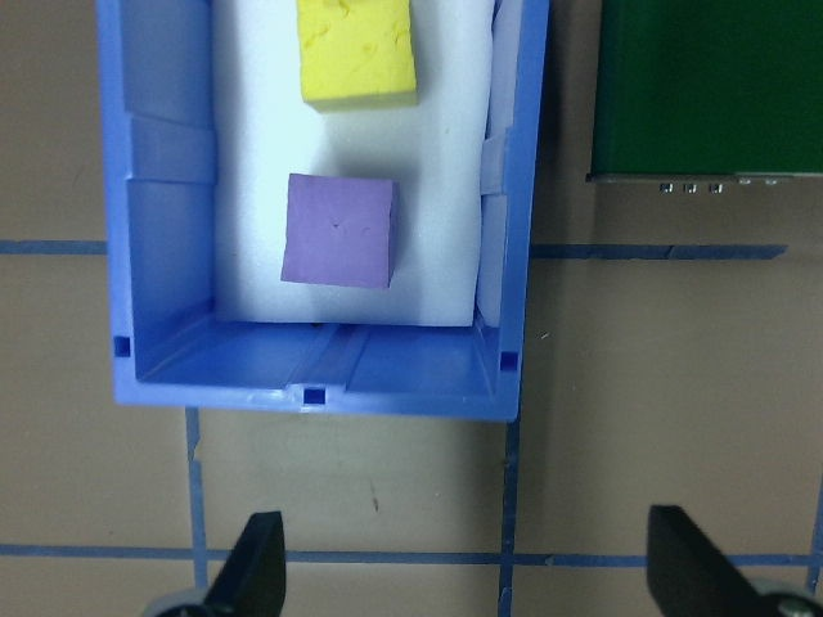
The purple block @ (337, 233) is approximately 56 mm in width.
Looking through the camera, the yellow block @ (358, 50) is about 294 mm away.
